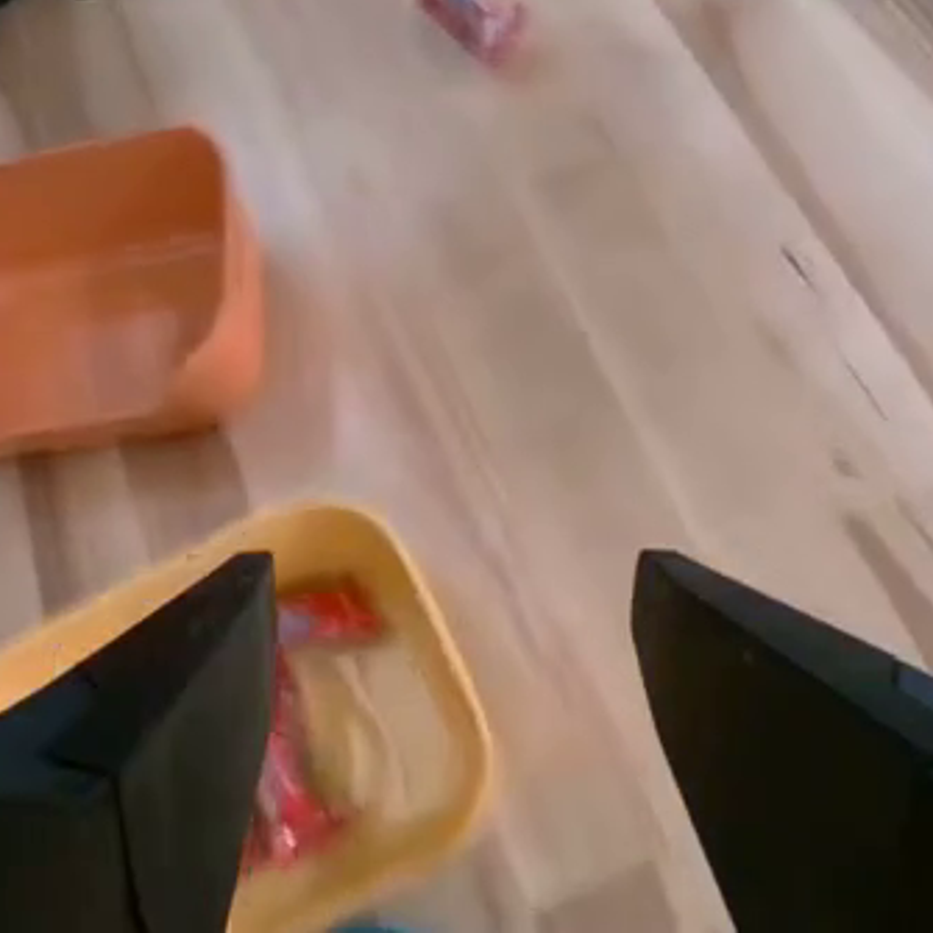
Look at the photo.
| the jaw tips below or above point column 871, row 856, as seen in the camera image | Above |
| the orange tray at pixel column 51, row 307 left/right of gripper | Left |
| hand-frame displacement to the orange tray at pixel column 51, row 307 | 6.0 inches to the left, then 1.2 inches down, then 11.3 inches forward |
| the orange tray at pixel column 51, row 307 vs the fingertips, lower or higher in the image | Higher |
